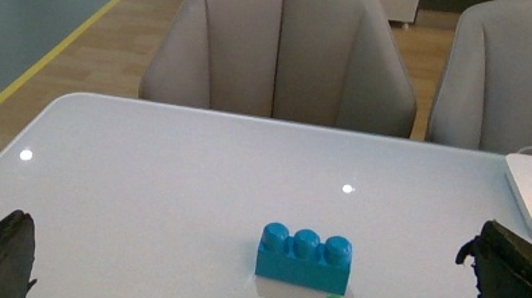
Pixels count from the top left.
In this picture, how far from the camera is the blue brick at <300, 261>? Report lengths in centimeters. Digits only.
54.5
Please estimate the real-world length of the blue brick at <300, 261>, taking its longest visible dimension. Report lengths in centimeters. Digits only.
9.3
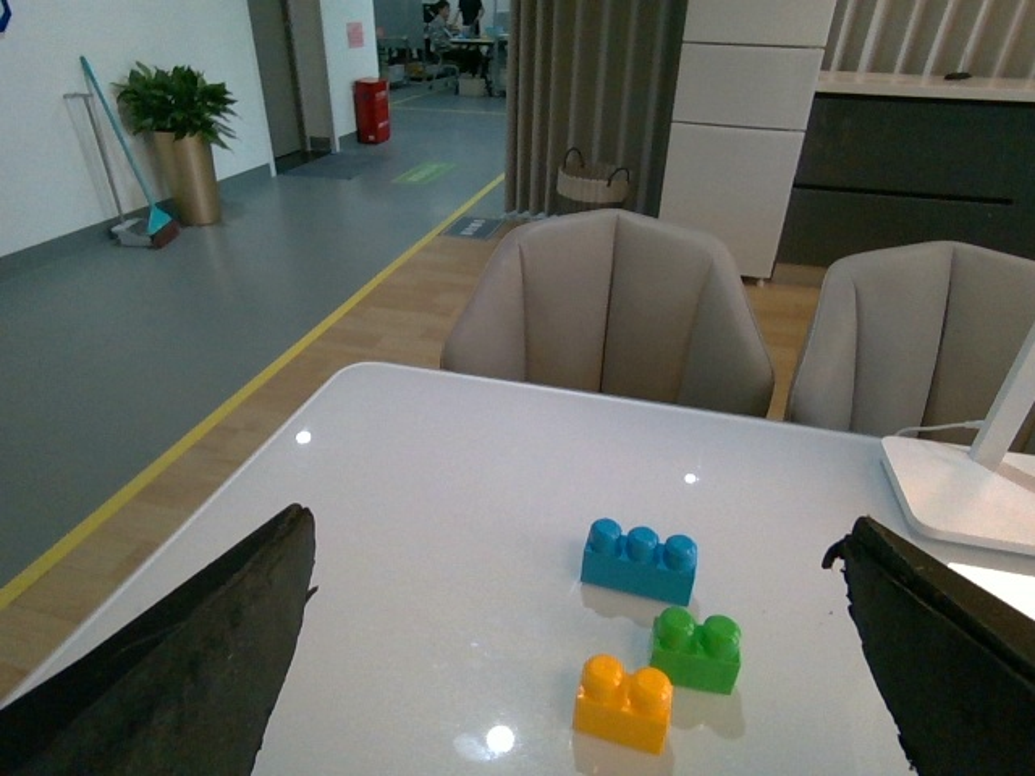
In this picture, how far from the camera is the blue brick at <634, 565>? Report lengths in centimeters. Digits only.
54.5
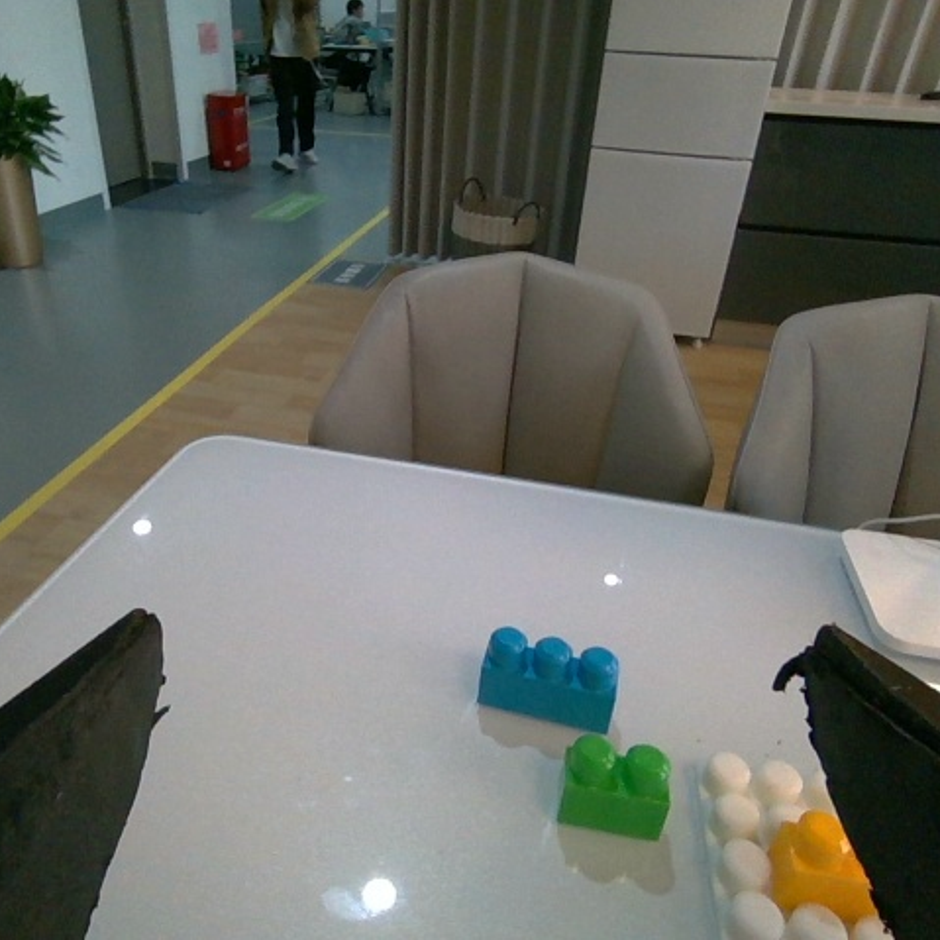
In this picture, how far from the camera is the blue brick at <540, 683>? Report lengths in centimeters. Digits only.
54.6
